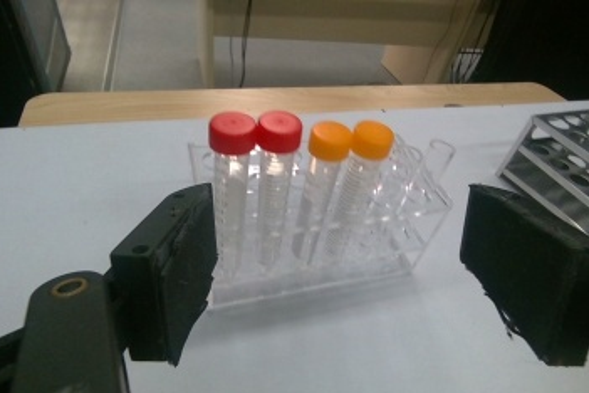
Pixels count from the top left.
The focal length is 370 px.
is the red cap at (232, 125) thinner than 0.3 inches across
No
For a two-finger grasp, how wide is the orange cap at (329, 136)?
Around 0.8 inches, I'd say.
